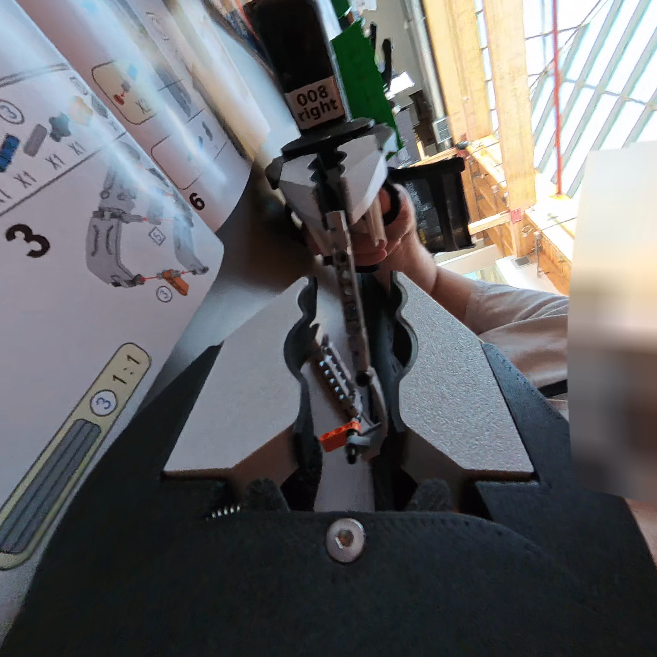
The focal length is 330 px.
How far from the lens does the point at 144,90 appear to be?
134 millimetres

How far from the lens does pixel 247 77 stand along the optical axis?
275 millimetres

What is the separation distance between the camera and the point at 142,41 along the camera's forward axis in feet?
0.47

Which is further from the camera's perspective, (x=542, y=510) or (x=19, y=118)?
(x=19, y=118)

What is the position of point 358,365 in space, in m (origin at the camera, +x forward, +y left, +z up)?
(0.135, -0.013, -0.015)

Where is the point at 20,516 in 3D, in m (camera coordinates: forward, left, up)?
(0.072, 0.058, -0.035)

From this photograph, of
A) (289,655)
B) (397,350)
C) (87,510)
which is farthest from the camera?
(397,350)

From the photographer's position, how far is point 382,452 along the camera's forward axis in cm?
27.2

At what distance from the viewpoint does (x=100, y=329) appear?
0.09 metres

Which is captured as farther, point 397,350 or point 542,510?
point 397,350

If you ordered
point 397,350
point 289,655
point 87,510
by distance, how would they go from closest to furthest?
1. point 289,655
2. point 87,510
3. point 397,350

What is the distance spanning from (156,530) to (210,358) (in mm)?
42

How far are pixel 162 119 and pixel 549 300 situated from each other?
44.9cm

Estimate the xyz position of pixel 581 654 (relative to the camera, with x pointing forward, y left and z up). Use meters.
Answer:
(0.040, -0.031, -0.039)

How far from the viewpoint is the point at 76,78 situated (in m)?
0.10

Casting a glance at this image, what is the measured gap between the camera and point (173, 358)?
0.12 metres

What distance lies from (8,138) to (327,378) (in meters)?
0.19

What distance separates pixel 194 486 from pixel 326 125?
27.7cm

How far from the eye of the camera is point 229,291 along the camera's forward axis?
162 millimetres

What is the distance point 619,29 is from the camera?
427.8cm

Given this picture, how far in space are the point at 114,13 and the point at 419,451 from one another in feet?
0.63
